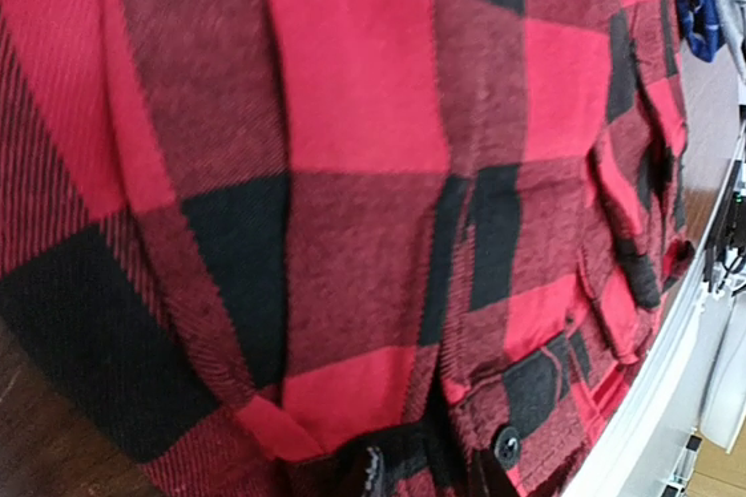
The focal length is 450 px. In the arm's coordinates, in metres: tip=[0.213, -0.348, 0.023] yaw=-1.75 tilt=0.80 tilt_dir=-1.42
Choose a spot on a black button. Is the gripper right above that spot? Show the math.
Black button: at (507, 447)
Spot straight below the gripper: (417, 462)
Gap right in the picture: about 0.028 m
Gap up in the picture: about -0.006 m, ignoring height (the point only appears above the landing spot because of the viewpoint)
Picture right, in the arm's axes = (cos(yaw), sin(yaw)) = (cos(-1.75), sin(-1.75)) = (-0.178, -0.984)
Picture up, in the arm's axes = (-sin(yaw), cos(yaw)) = (0.984, -0.178)
Move = gap right * picture right + gap up * picture up = 0.028 * (-0.178, -0.984) + (-0.006) * (0.984, -0.178) = (-0.011, -0.026) m
Goal = tip + move = (0.213, -0.348) + (-0.011, -0.026) = (0.202, -0.374) m
Distance to move = sqrt((-0.011)^2 + (-0.026)^2) = 0.028 m
Lined up (within 0.02 m)? 0.028 >= 0.02, so no
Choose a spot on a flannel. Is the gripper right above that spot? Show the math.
Flannel: at (358, 169)
Spot straight below the gripper: (417, 462)
Gap right in the picture: about -0.013 m
Gap up in the picture: about 0.067 m
Picture right, in the arm's axes = (cos(yaw), sin(yaw)) = (cos(-1.75), sin(-1.75)) = (-0.178, -0.984)
Picture up, in the arm's axes = (-sin(yaw), cos(yaw)) = (0.984, -0.178)
Move = gap right * picture right + gap up * picture up = -0.013 * (-0.178, -0.984) + 0.067 * (0.984, -0.178) = (0.068, 0.001) m
Goal = tip + move = (0.213, -0.348) + (0.068, 0.001) = (0.281, -0.347) m
Distance to move = sqrt(0.068^2 + 0.001^2) = 0.068 m
Lined up (within 0.02 m)? 0.068 >= 0.02, so no
